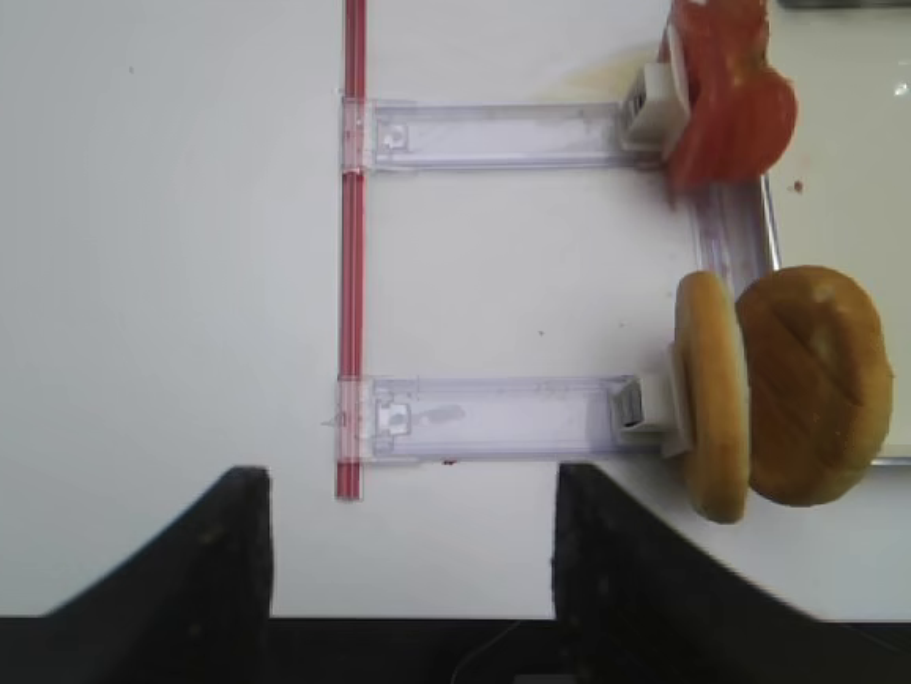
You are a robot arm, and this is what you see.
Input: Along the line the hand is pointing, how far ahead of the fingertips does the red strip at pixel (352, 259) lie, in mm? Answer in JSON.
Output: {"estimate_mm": 248}
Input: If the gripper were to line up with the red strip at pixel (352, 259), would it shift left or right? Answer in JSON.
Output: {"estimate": "left"}
